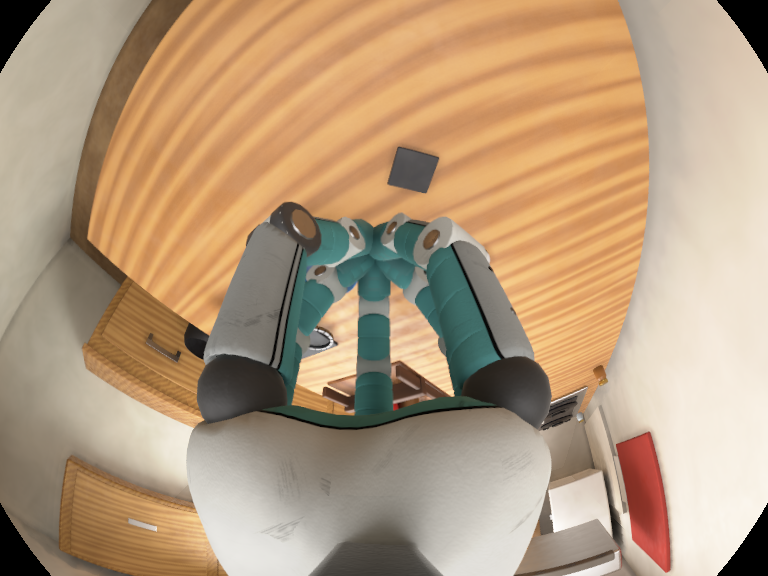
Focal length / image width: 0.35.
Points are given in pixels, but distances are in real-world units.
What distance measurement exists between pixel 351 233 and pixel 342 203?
11.32 inches

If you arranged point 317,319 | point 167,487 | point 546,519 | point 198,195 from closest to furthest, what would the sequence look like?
point 317,319, point 198,195, point 167,487, point 546,519

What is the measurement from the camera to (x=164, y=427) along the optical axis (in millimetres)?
1624

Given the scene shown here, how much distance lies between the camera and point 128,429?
1.29 metres

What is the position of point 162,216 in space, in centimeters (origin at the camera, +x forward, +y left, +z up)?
(34.9, 40.0, 12.9)

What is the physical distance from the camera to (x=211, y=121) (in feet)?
0.84

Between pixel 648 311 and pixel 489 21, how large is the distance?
3.526 ft

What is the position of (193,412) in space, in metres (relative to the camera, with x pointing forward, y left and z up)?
(1.384, 1.340, -0.876)

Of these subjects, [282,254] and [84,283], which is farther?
[84,283]

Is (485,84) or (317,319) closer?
(317,319)

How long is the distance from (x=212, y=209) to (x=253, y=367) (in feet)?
1.40

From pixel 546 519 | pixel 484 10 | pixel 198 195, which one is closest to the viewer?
pixel 484 10

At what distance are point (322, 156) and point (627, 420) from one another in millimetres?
2017

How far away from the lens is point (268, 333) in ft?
0.16

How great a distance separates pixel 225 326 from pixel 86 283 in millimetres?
3076

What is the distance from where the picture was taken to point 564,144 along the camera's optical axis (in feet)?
0.94

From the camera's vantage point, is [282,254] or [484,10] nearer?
[282,254]

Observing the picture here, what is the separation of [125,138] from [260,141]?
26.5 cm

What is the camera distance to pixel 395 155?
315mm

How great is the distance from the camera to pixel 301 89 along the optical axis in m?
0.25

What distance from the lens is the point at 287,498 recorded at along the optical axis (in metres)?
0.03

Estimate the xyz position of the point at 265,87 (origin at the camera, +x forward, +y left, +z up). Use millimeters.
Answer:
(237, 145, 246)

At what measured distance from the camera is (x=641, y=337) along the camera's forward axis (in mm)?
743
